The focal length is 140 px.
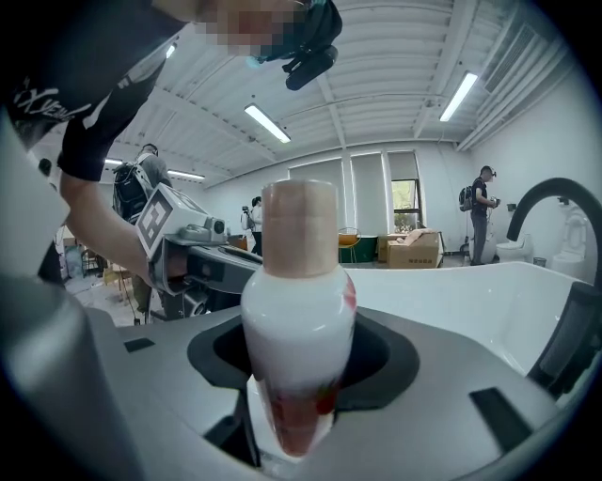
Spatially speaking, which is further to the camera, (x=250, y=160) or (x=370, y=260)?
(x=250, y=160)

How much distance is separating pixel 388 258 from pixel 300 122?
3.381 m

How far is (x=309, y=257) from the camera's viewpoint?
74mm

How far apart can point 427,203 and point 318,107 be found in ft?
11.031

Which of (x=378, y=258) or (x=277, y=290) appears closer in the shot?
(x=277, y=290)

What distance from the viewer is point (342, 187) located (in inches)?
150.84

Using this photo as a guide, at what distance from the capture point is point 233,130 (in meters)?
2.566

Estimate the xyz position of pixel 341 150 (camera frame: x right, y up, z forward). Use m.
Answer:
(1.152, 2.553, 3.657)

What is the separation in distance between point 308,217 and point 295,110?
3.394 metres

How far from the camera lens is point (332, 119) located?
2.606 m

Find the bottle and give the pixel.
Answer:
[299, 311]

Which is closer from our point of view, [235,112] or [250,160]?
[235,112]

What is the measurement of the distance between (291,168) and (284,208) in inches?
192.32

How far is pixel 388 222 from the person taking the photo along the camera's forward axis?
3392 millimetres

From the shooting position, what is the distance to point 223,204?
5635mm

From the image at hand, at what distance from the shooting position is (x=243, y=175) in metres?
4.966

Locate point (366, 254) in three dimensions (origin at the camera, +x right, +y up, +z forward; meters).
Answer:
(1.445, -0.334, 3.036)

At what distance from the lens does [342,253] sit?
313.4 centimetres
